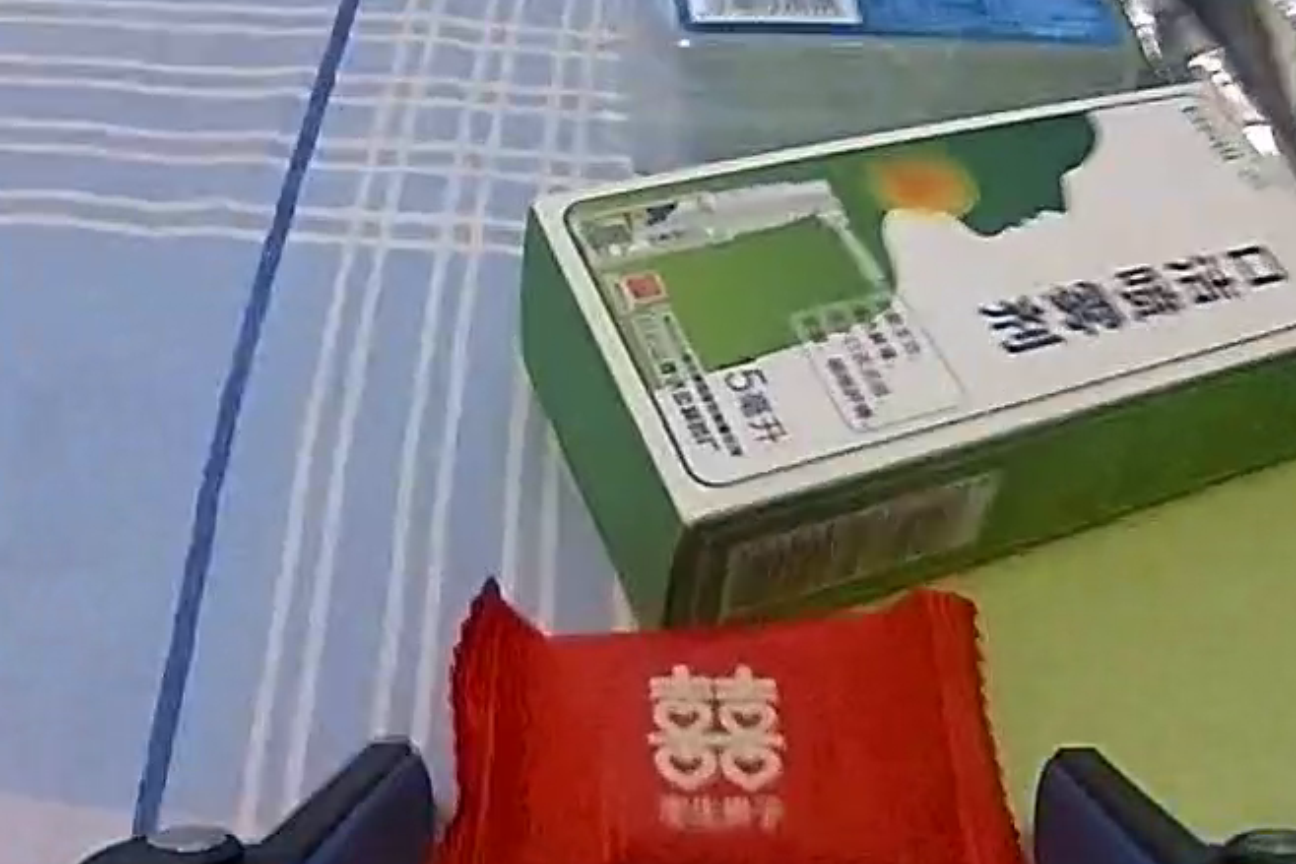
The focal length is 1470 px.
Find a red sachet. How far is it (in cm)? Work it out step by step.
Location: (741, 786)
Opposite edges: (459, 788), (997, 770)
Apparent span = √((997 - 459)² + (788 - 770)²) = 538 px
True span ≈ 5.9 cm
Depth = focal length × true span / apparent span = 1470 × 5.9 / 538 = 16.1 cm
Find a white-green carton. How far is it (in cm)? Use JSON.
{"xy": [883, 361], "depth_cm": 18.0}
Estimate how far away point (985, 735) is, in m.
0.161
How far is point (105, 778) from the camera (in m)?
0.164
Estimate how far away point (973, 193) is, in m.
0.203
